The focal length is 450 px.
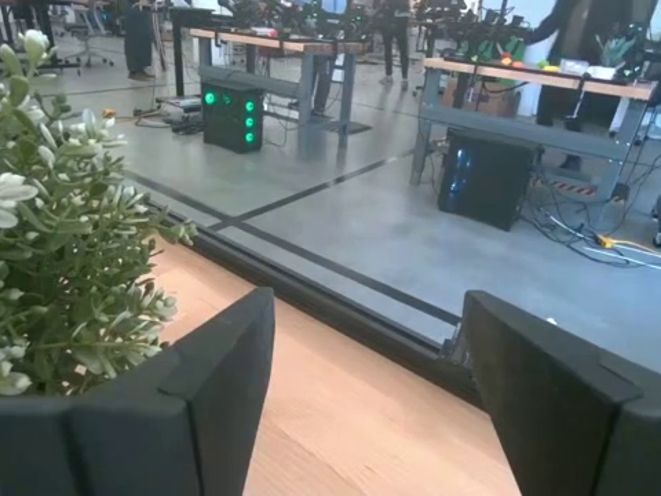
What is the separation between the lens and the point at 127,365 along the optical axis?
14.2 centimetres

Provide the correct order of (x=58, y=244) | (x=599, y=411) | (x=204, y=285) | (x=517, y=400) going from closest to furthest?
(x=599, y=411)
(x=517, y=400)
(x=58, y=244)
(x=204, y=285)

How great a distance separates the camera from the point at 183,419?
60 mm

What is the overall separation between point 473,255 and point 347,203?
848mm

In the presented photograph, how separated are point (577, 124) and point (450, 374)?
104.95 inches

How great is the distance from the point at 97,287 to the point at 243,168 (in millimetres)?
3065

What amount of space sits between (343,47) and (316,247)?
1.998 m

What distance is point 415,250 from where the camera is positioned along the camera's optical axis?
230.2 centimetres

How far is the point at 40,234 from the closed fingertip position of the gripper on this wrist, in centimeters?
10.3

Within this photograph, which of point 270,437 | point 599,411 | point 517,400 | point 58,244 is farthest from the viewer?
point 270,437

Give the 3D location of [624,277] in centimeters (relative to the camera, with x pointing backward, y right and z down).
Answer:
(-221.4, 146.2, 14.7)

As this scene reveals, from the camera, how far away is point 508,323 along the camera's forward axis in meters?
0.086

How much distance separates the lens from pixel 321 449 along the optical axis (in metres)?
0.260

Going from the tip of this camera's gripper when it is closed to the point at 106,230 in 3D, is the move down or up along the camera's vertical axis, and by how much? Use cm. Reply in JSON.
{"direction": "up", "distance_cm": 2.4}

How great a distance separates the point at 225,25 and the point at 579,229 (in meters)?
2.978

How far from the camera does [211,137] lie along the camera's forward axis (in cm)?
345.1

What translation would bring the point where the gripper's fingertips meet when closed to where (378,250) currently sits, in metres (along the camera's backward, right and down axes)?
(-2.161, 0.231, -0.009)

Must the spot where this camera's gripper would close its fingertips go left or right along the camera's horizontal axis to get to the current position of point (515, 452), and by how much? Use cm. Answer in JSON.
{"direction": "right", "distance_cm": 2.5}

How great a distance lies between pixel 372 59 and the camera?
12.844 ft

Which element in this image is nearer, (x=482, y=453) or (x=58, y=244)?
(x=58, y=244)

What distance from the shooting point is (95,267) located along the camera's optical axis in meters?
0.152

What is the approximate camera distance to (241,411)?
8.6 cm

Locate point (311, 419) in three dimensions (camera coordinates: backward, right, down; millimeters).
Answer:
(-278, -12, 107)

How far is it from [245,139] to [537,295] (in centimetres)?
229.9

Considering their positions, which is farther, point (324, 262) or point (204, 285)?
point (324, 262)

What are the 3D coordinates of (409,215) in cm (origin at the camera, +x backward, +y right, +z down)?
(-268.4, 47.4, -19.5)
